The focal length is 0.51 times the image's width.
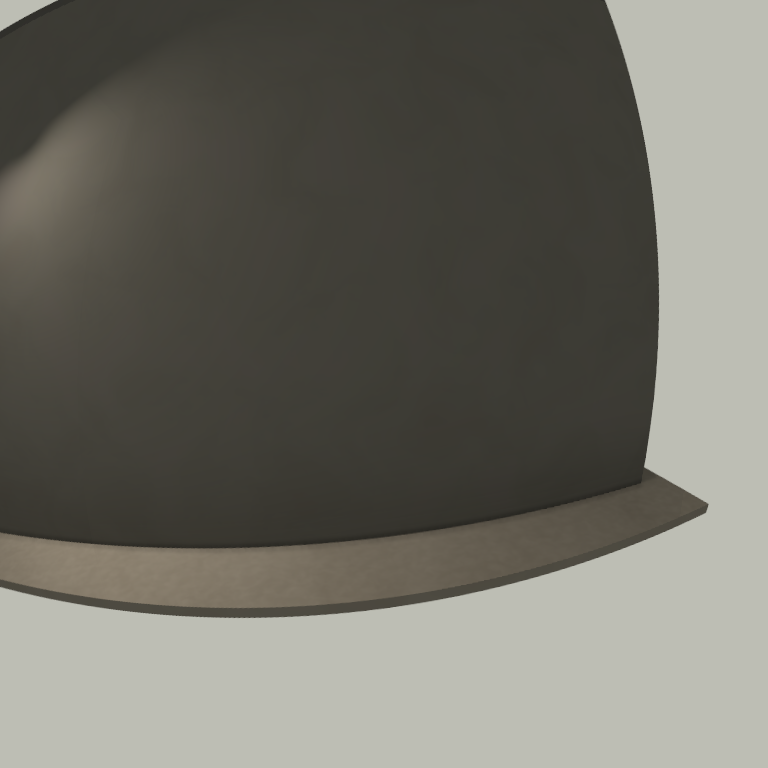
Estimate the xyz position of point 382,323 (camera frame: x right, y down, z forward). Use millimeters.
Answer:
(-5, -211, 1353)

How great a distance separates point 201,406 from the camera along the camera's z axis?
1.313 meters

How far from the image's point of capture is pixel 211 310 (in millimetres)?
1253

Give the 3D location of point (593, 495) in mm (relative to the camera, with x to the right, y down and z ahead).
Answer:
(1023, 544, 1664)

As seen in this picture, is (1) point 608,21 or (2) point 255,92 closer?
(2) point 255,92

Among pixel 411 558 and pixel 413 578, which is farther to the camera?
pixel 411 558

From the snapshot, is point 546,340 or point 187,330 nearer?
point 187,330

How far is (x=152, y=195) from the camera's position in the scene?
3.703 feet

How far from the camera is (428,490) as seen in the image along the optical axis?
4.958 ft

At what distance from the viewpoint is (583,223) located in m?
1.386

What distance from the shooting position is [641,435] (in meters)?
1.645

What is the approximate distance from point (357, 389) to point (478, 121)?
44.96 inches

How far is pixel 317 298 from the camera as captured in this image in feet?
4.272

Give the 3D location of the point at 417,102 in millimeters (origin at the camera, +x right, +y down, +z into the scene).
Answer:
(126, -1058, 1199)

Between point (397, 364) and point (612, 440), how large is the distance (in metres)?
1.109

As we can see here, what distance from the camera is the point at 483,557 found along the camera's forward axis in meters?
1.339

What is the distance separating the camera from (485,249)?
4.435 ft

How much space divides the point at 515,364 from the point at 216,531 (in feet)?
4.513

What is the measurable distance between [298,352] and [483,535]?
1027mm

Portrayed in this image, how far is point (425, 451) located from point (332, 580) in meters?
0.597

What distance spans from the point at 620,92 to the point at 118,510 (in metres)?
3.016
